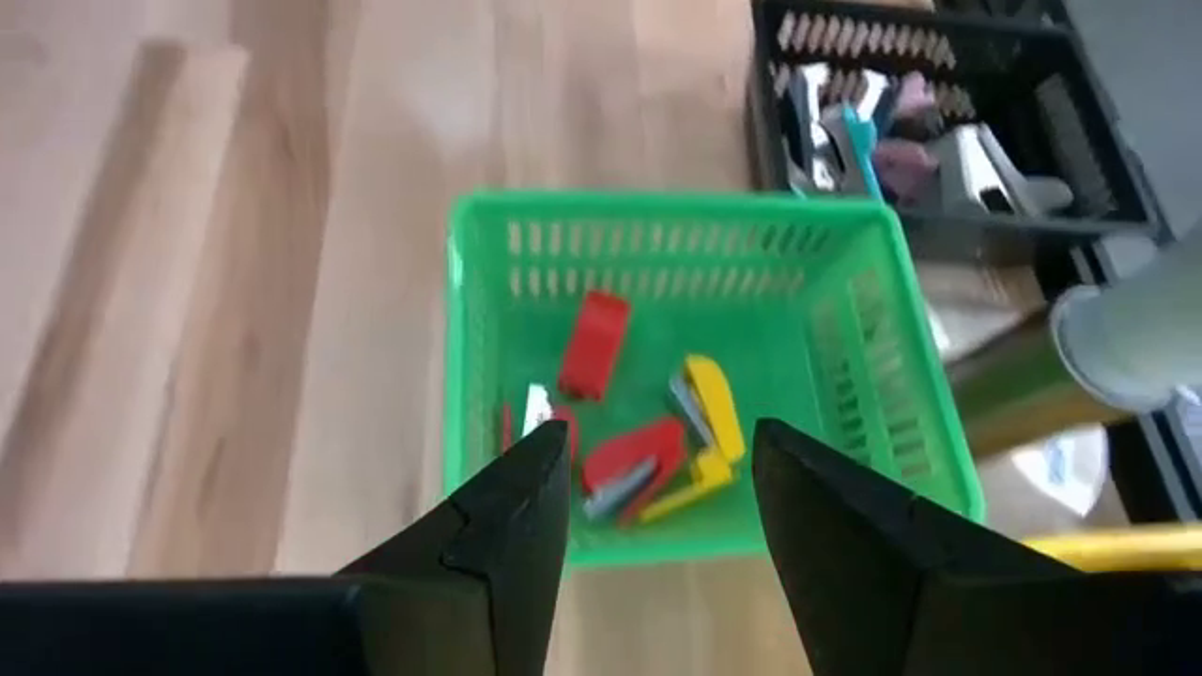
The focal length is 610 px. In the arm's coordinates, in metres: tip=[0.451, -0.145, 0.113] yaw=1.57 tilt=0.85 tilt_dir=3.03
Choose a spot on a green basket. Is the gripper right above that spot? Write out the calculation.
Green basket: at (765, 282)
Spot straight below the gripper: (608, 542)
Error right in the picture ≈ 0.060 m
Error up in the picture ≈ 0.098 m
Picture right, in the arm's axes = (cos(yaw), sin(yaw)) = (cos(1.57), sin(1.57)) = (0.001, 1.000)
Picture up, in the arm's axes = (-sin(yaw), cos(yaw)) = (-1.000, 0.001)
Move = error right · picture right + error up · picture up = 0.060 · (0.001, 1.000) + 0.098 · (-1.000, 0.001) = (-0.098, 0.060) m
New position = tip + move = (0.451, -0.145) + (-0.098, 0.060) = (0.353, -0.085) m
Length of the move = √((-0.098)² + 0.060²) = 0.115 m
Lined up (within 0.02 m)? 0.115 ≥ 0.02, so no
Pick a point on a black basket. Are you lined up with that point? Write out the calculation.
Black basket: at (1003, 66)
Spot straight below the gripper: (608, 542)
Error right in the picture ≈ 0.185 m
Error up in the picture ≈ 0.216 m
Picture right, in the arm's axes = (cos(yaw), sin(yaw)) = (cos(1.57), sin(1.57)) = (0.001, 1.000)
Picture up, in the arm's axes = (-sin(yaw), cos(yaw)) = (-1.000, 0.001)
Move = error right · picture right + error up · picture up = 0.185 · (0.001, 1.000) + 0.216 · (-1.000, 0.001) = (-0.216, 0.185) m
New position = tip + move = (0.451, -0.145) + (-0.216, 0.185) = (0.235, 0.040) m
Length of the move = √((-0.216)² + 0.185²) = 0.284 m
Lined up (within 0.02 m)? 0.284 ≥ 0.02, so no
